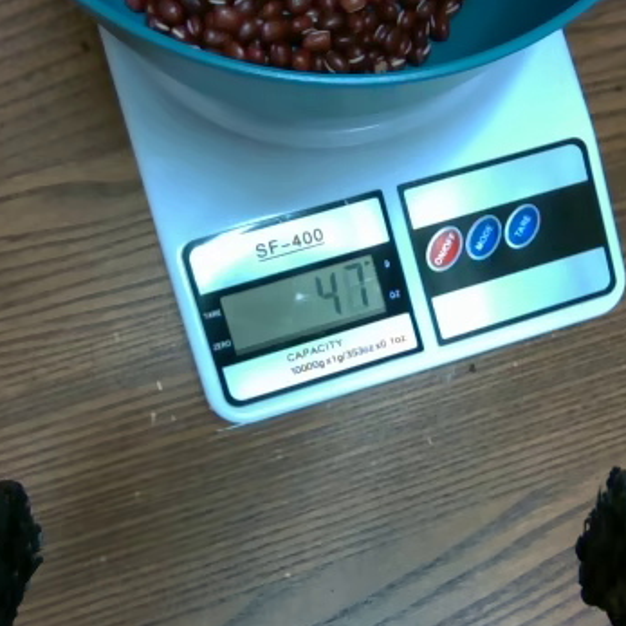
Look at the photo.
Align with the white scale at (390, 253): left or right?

right

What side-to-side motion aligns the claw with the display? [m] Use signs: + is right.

0.001

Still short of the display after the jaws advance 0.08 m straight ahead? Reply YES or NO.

YES.

